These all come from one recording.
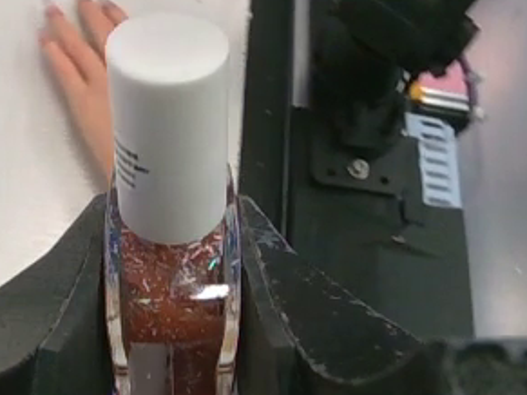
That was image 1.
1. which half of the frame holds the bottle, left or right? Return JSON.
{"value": "left"}
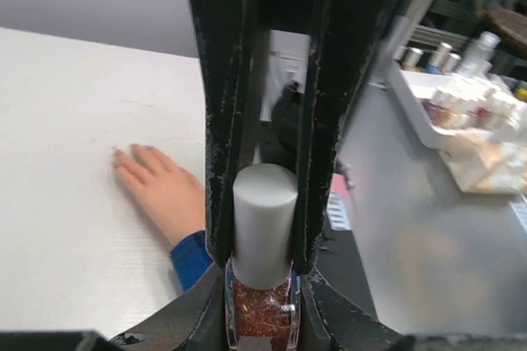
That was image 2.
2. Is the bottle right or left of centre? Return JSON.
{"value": "right"}
